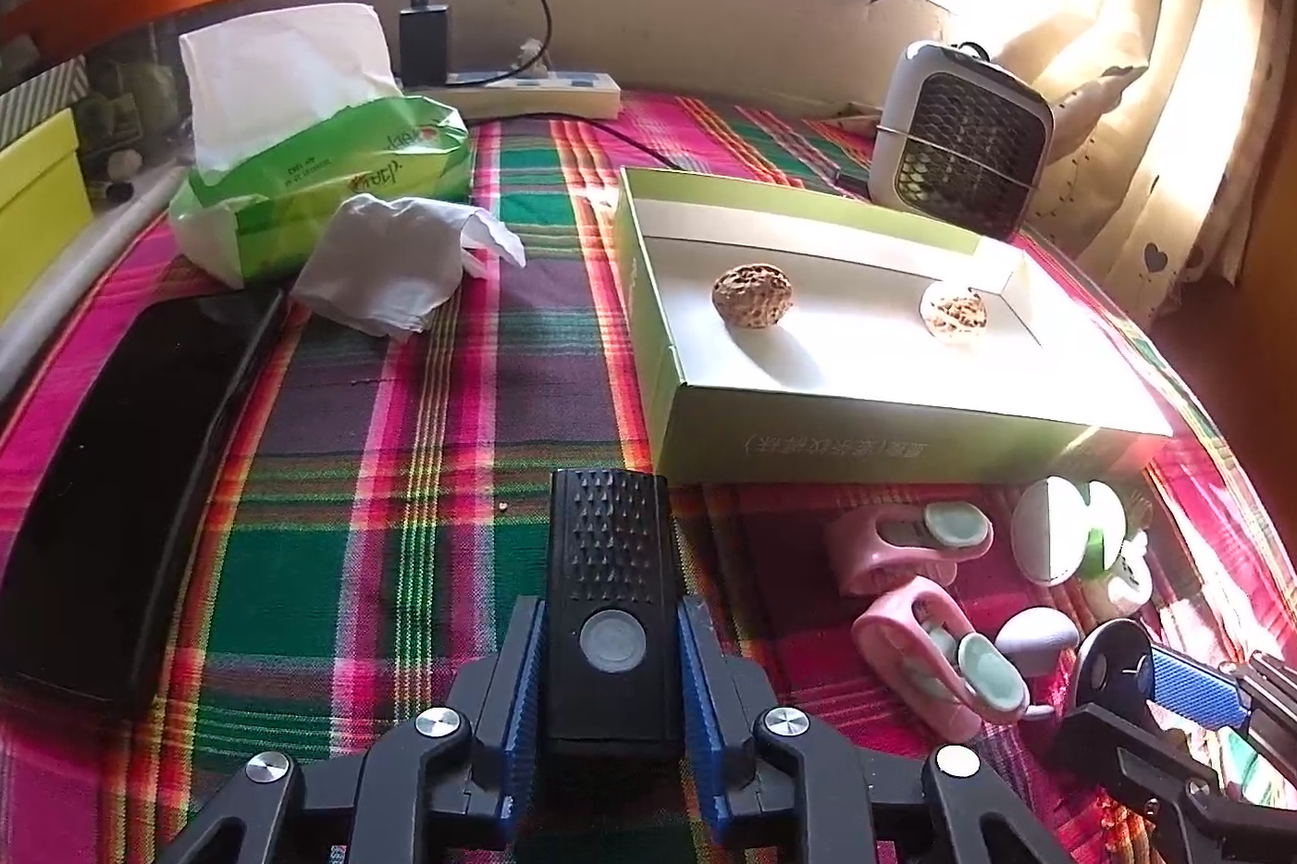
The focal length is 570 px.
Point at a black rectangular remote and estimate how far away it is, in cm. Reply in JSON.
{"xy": [611, 676], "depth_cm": 10.0}
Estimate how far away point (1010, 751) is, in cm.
11.1
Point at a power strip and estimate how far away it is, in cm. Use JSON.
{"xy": [586, 95], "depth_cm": 36.2}
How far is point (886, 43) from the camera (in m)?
0.466
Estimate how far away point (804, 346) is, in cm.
20.5
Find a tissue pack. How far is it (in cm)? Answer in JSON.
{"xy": [251, 225], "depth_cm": 17.3}
